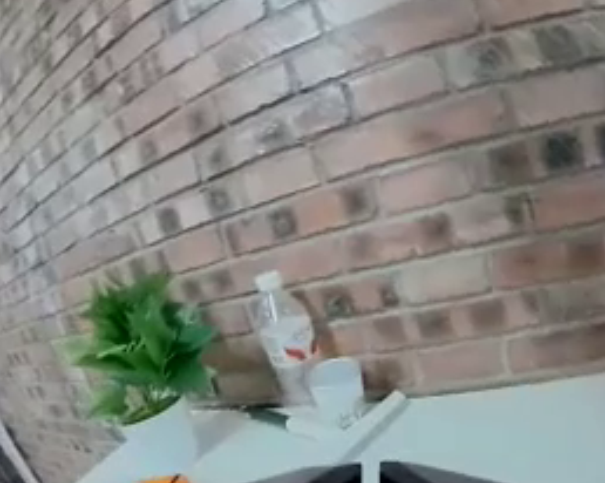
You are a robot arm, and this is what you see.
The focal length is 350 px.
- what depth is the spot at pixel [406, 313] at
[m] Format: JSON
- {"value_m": 0.427}
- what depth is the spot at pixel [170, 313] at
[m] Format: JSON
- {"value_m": 0.499}
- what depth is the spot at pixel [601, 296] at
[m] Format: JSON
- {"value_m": 0.317}
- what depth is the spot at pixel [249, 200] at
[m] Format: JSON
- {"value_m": 0.497}
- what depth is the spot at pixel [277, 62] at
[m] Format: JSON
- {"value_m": 0.447}
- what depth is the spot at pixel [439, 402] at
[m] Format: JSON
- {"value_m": 0.406}
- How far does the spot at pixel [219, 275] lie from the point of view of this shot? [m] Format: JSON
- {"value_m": 0.543}
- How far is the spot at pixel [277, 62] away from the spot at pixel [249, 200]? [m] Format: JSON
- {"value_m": 0.183}
